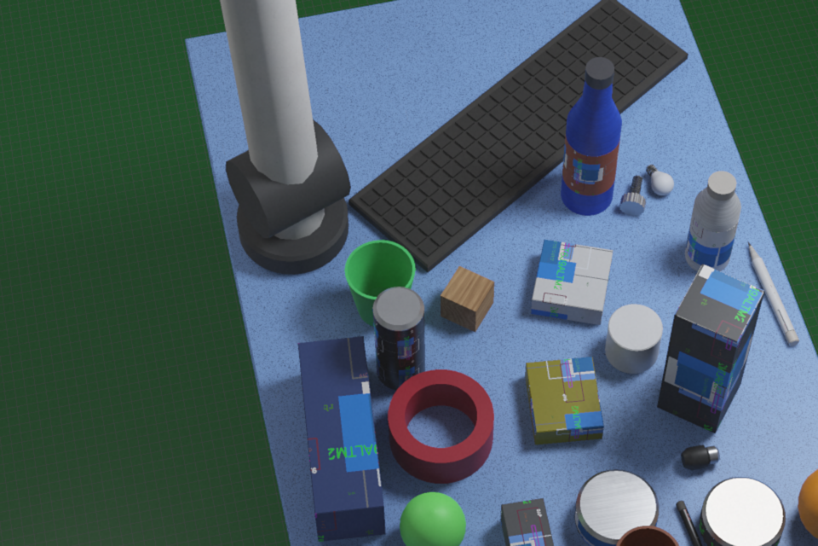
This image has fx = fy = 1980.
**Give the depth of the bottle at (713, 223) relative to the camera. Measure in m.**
About 2.13 metres from the camera.

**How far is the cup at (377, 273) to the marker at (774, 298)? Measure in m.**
Close to 0.44 metres.

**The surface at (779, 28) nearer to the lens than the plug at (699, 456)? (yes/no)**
No.

